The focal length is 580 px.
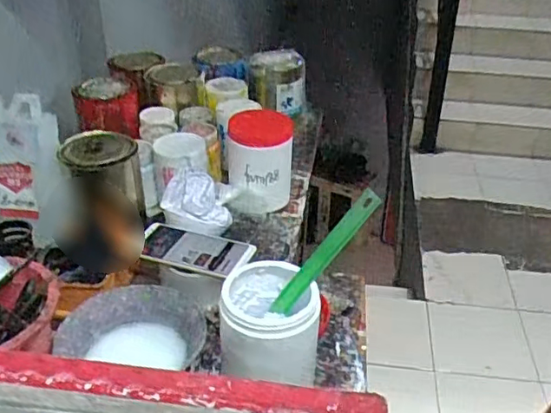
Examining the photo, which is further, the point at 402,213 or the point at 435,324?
the point at 402,213

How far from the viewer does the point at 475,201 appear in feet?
8.013

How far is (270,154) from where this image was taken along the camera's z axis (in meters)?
0.885

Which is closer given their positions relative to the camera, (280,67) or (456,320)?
(280,67)

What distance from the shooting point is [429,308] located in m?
1.909

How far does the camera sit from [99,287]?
0.711 metres

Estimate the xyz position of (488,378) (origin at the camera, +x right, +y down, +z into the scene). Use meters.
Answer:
(0.617, 0.498, 1.650)

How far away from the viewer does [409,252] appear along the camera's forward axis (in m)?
2.893

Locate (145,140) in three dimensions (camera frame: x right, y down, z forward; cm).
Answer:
(-21.3, -10.9, 95.7)

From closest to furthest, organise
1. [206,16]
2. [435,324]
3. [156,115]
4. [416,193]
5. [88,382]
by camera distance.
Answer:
[88,382] → [156,115] → [206,16] → [435,324] → [416,193]

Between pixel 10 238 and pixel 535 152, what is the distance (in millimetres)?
2522

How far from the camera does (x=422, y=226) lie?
7.824 feet

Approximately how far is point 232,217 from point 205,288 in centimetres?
17.2

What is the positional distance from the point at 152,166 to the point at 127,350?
0.336m

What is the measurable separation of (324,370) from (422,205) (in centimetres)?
188.3

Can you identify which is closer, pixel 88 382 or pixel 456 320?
pixel 88 382

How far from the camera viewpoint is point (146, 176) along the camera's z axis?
3.035ft

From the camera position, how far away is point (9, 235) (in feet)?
2.527

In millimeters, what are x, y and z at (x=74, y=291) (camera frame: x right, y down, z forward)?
(-245, 104, 717)

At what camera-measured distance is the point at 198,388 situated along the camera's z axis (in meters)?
0.422

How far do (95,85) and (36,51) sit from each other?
17.4cm

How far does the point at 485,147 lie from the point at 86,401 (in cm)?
260.2

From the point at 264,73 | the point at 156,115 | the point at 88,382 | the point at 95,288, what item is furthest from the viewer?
the point at 264,73
